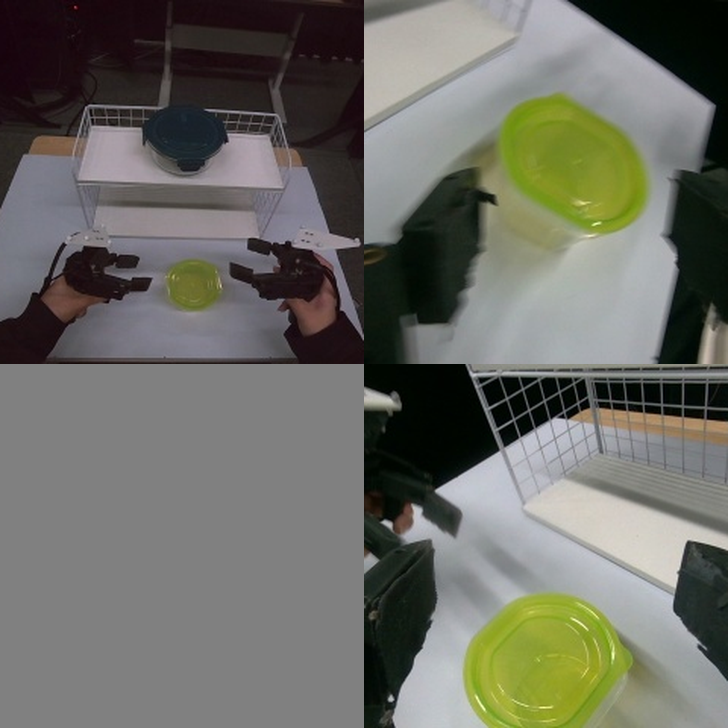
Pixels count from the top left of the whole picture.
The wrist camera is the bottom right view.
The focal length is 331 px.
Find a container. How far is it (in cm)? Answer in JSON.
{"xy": [543, 660], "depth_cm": 21.6}
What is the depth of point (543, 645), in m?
0.225
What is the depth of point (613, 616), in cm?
29.3
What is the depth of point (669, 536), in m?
0.326
